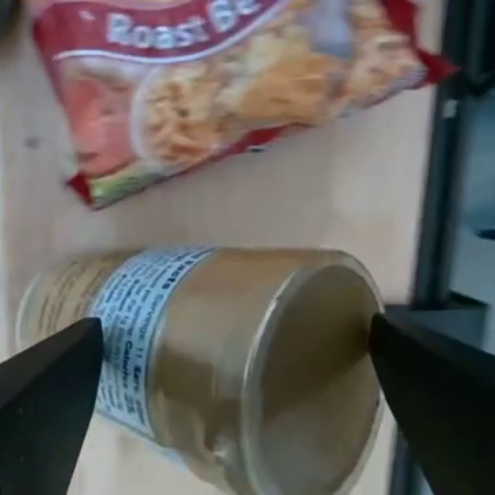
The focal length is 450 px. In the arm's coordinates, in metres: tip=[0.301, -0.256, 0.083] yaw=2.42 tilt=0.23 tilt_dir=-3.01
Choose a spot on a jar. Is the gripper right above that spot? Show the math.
Jar: at (216, 359)
Spot straight below the gripper: (233, 329)
Error right in the picture ~ -0.008 m
Error up in the picture ~ 0.002 m
Picture right, in the arm's axes = (cos(yaw), sin(yaw)) = (cos(2.42), sin(2.42)) = (-0.751, 0.661)
Picture up, in the arm's axes = (-sin(yaw), cos(yaw)) = (-0.661, -0.751)
Move = error right * picture right + error up * picture up = -0.008 * (-0.751, 0.661) + 0.002 * (-0.661, -0.751) = (0.005, -0.007) m
New position = tip + move = (0.301, -0.256) + (0.005, -0.007) = (0.306, -0.263) m
Distance to move = sqrt(0.005**2 + (-0.007)**2) = 0.009 m
Lined up (within 0.02 m)? 0.009 < 0.02, so yes
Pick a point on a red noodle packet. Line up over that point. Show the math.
Red noodle packet: at (228, 76)
Spot straight below the gripper: (233, 329)
Error right in the picture ~ 0.009 m
Error up in the picture ~ 0.070 m
Picture right, in the arm's axes = (cos(yaw), sin(yaw)) = (cos(2.42), sin(2.42)) = (-0.751, 0.661)
Picture up, in the arm's axes = (-sin(yaw), cos(yaw)) = (-0.661, -0.751)
Move = error right * picture right + error up * picture up = 0.009 * (-0.751, 0.661) + 0.070 * (-0.661, -0.751) = (-0.053, -0.047) m
New position = tip + move = (0.301, -0.256) + (-0.053, -0.047) = (0.248, -0.303) m
Distance to move = sqrt((-0.053)**2 + (-0.047)**2) = 0.071 m
Already lined up (within 0.02 m)? 0.071 >= 0.02, so no
